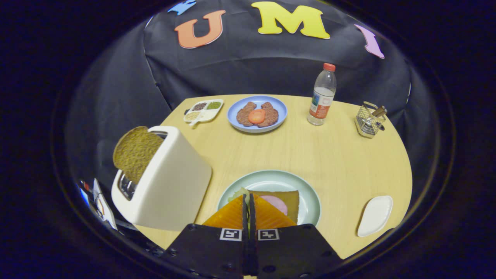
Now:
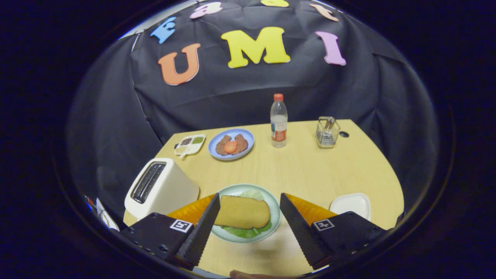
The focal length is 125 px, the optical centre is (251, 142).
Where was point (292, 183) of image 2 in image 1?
[331, 171]
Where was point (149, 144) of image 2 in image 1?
[157, 111]
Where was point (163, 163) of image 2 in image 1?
[164, 134]
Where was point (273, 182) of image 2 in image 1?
[310, 169]
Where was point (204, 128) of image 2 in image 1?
[222, 93]
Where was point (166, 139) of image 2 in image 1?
[176, 105]
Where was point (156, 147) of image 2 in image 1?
[164, 114]
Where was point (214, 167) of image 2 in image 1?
[234, 140]
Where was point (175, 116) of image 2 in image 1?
[188, 79]
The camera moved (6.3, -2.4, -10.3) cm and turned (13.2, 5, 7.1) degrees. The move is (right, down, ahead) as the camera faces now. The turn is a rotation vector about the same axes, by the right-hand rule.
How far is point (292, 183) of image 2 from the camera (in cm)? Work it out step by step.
Match in image 1: (331, 171)
Lens distortion: too large to triangulate
Estimated depth ≈ 34.9 cm
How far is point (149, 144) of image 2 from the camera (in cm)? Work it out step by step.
Match in image 1: (157, 111)
Lens distortion: too large to triangulate
Estimated depth ≈ 70.2 cm
